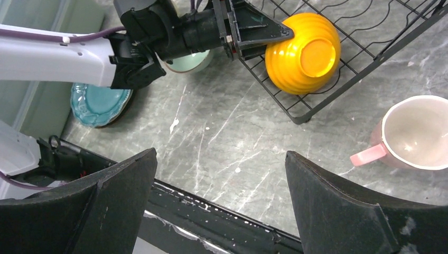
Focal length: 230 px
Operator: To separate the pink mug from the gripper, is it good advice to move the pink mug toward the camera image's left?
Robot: no
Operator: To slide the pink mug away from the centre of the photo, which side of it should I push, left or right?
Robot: left
